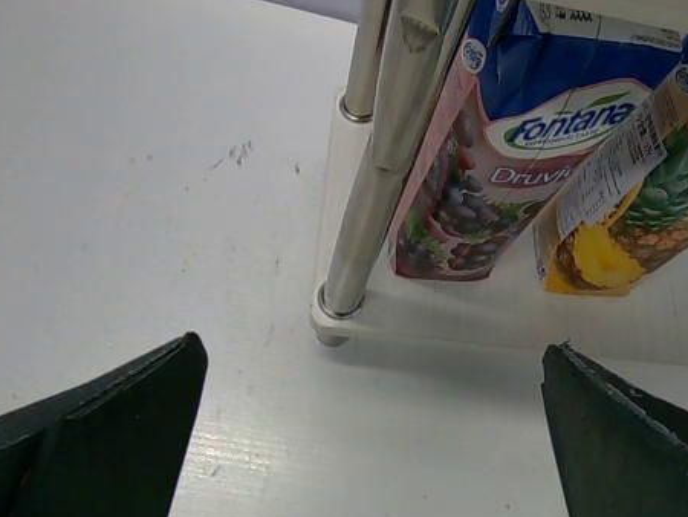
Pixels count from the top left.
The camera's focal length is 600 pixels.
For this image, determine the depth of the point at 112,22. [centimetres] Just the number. 55.9
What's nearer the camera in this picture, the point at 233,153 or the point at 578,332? point at 578,332
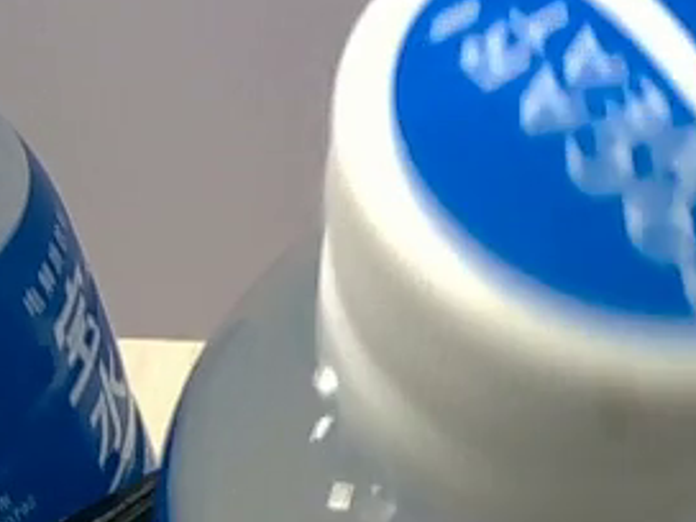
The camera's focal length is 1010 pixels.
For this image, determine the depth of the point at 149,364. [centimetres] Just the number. 31.5
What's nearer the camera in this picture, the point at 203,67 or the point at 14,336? point at 14,336
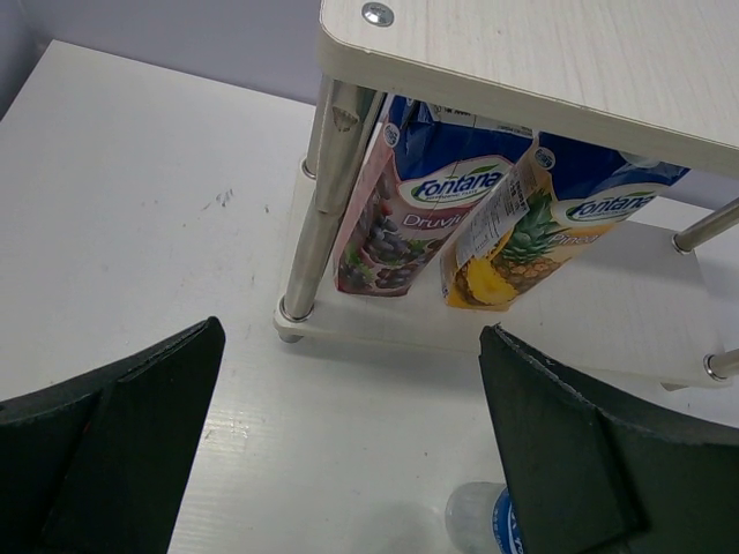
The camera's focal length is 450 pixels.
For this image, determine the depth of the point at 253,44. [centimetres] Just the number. 52.9
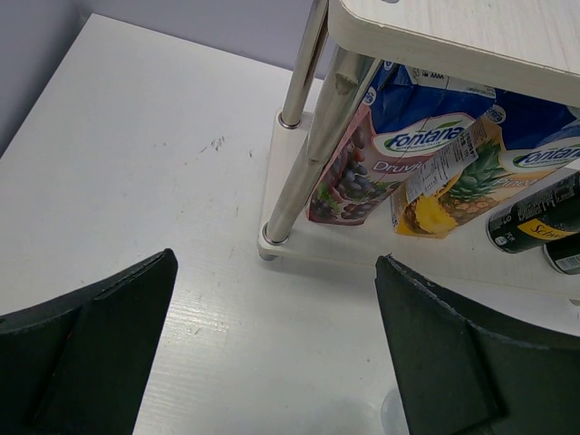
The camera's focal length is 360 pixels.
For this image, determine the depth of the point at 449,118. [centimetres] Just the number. 23.0
